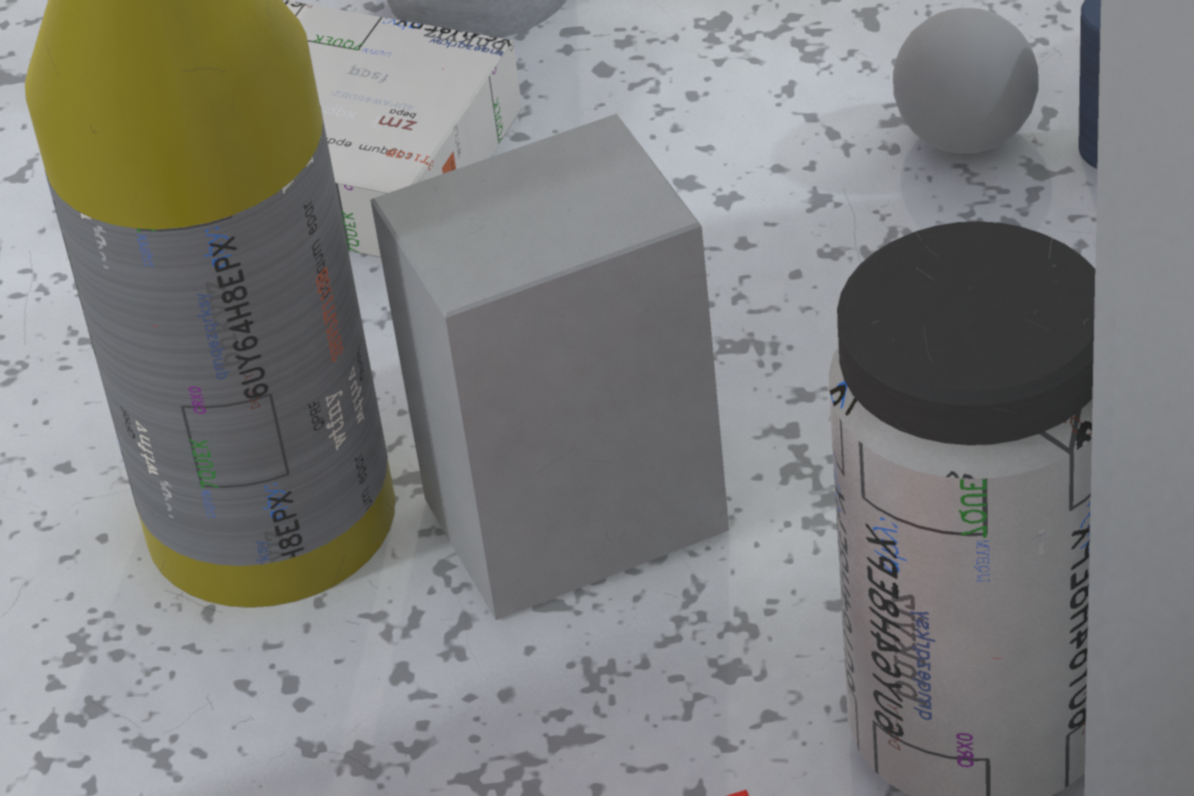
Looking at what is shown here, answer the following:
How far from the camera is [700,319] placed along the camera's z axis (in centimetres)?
73.0

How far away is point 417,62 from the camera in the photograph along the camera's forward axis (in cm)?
88.8

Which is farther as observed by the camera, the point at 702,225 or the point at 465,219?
the point at 702,225

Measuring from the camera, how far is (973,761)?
69.0 centimetres

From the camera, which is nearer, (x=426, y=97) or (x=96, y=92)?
(x=96, y=92)

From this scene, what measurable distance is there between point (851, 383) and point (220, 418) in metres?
0.166

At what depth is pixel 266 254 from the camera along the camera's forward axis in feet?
2.315

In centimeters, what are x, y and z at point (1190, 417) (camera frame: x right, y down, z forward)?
(9.7, 0.3, 52.0)

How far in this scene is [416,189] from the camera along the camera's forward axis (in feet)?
2.394

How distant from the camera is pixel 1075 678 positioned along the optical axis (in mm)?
682

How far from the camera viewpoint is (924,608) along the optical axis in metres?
0.661

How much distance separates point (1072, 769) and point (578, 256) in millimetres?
158

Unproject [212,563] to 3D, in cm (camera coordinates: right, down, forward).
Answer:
(-9.3, 4.0, 76.7)

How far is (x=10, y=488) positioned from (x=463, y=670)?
0.457 feet

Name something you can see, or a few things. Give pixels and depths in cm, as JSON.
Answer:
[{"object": "ball", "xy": [965, 80], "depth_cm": 84.9}]

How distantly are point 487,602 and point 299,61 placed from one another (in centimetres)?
14.7

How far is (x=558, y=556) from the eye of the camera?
0.760m

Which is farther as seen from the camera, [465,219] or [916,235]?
[465,219]
